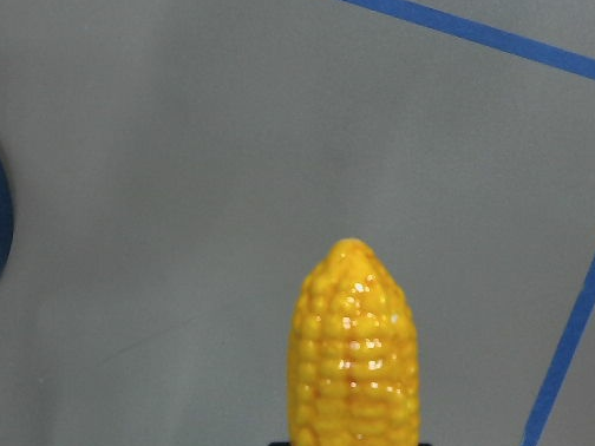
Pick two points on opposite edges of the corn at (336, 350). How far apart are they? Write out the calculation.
True span ~ 3.4 cm
Endpoints: (288, 350), (417, 350)
Span in pixels = 417 - 288 = 129 px
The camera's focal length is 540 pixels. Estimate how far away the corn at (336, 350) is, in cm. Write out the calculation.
Depth = focal length * true span / span in pixels = 540 * 3.4 / 129 = 14.2 cm
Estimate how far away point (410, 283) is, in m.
0.308
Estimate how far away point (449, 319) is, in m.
0.308
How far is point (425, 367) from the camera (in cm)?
31.2
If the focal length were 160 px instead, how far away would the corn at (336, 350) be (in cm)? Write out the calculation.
Depth = focal length * true span / span in pixels = 160 * 3.4 / 129 = 4.2 cm
